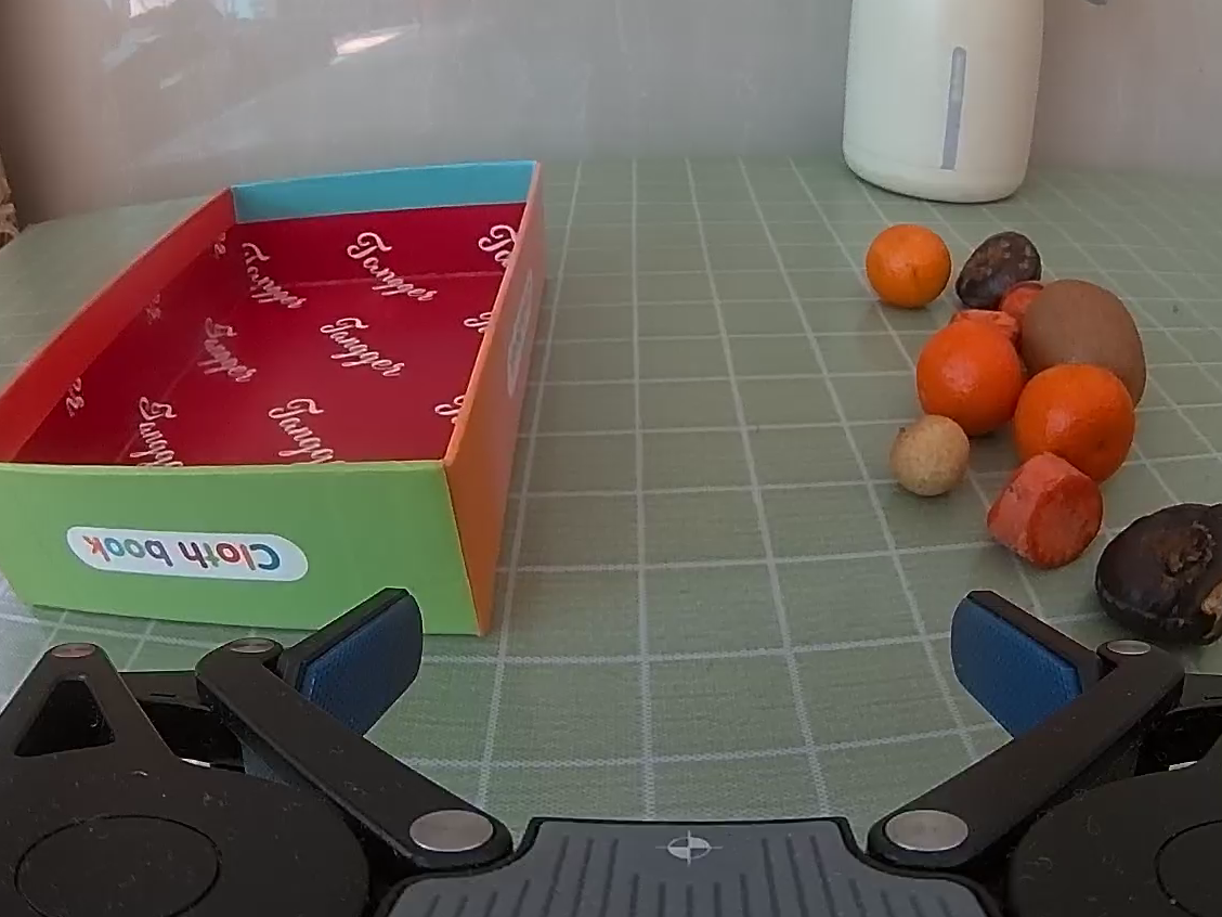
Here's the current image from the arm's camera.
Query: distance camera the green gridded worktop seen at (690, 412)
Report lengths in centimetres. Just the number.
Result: 29.7
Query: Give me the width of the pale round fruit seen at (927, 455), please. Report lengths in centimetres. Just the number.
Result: 2.5
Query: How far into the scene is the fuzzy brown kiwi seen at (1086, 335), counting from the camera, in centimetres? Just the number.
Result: 26.9
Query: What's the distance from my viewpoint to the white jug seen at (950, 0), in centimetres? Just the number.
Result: 42.7
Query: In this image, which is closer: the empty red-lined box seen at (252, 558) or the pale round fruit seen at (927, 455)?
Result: empty red-lined box
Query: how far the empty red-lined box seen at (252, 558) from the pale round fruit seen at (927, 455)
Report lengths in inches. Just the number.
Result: 7.7
